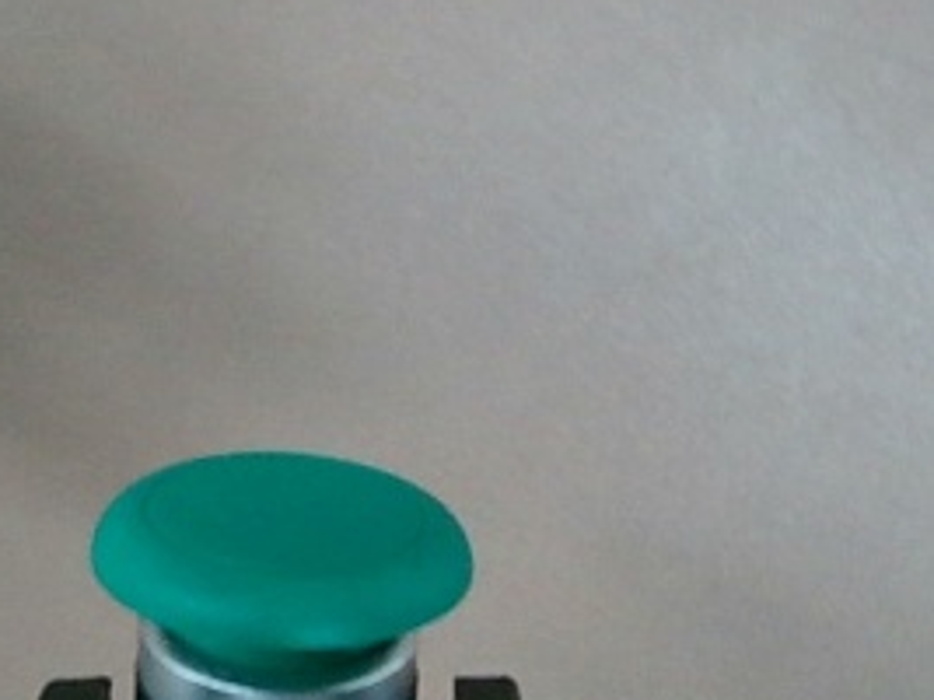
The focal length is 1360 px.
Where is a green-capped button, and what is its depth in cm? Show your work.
Position in the image: (278, 561)
Edges: (96, 568), (470, 568)
Size in pixels = 470 - 96 = 374 px
Real size ≈ 3.6 cm
Depth = focal length · real size / size in pixels = 1360 · 3.6 / 374 = 13.1 cm
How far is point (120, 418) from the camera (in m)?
0.35
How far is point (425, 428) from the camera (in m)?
0.35
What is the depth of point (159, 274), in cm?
34.0
